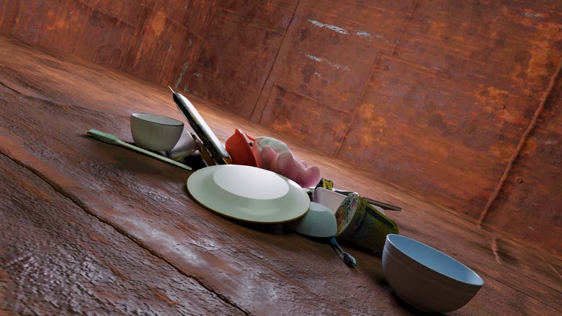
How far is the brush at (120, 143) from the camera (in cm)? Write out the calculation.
Edge pixels: (87, 132), (191, 168)
True span parallel to the image plane ≈ 22.9 cm
Span in pixels = √((191 − 87)² + (168 − 132)²) = 110 px
Focal length ≈ 400 px
Depth = focal length × true span / span in pixels = 400 × 22.9 / 110 = 83.3 cm
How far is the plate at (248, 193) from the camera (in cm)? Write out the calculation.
Edge pixels: (186, 181), (310, 206)
True span parallel to the image plane ≈ 23.2 cm
Span in pixels = √((310 − 186)² + (206 − 181)²) = 126 px
Depth = focal length × true span / span in pixels = 400 × 23.2 / 126 = 73.7 cm
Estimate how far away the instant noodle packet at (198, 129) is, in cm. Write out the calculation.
Edge pixels: (170, 86), (223, 164)
True span parallel to the image plane ≈ 21.7 cm
Span in pixels = √((223 − 170)² + (164 − 86)²) = 94 px
Depth = focal length × true span / span in pixels = 400 × 21.7 / 94 = 92.3 cm
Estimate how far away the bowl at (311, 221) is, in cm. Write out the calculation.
Edge pixels: (285, 224), (337, 224)
True span parallel to the image plane ≈ 9.8 cm
Span in pixels = 337 − 285 = 52 px
Depth = focal length × true span / span in pixels = 400 × 9.8 / 52 = 75.4 cm
